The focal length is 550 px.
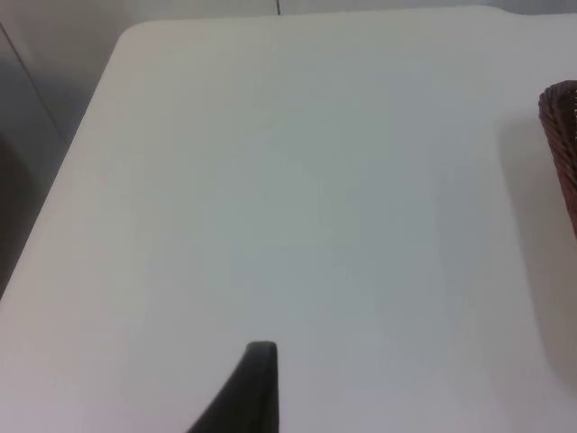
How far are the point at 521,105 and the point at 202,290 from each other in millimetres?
348

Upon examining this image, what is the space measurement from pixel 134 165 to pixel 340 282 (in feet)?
0.73

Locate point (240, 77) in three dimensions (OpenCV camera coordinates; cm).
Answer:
(-5.4, -15.7, 58.4)

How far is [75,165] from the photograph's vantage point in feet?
1.62

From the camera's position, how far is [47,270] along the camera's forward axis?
41.3 cm

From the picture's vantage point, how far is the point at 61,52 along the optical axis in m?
0.73

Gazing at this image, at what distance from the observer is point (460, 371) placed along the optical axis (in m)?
0.34

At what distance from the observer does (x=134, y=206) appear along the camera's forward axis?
45.2 centimetres

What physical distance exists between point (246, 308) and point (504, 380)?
0.17 metres

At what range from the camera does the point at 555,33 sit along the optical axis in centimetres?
59.7

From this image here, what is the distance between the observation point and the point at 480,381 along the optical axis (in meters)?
0.34

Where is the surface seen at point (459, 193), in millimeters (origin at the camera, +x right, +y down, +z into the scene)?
(134, -26, 444)

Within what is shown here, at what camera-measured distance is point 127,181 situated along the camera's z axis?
1.559ft

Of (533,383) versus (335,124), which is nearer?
(533,383)

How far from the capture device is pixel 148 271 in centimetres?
40.1

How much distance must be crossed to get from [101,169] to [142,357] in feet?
0.66

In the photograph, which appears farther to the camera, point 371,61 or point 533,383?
point 371,61

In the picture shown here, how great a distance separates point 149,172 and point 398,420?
291mm

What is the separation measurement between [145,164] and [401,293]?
0.25m

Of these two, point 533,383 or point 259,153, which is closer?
point 533,383

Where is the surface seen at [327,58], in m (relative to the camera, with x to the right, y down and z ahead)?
(0.038, -0.181, 0.596)
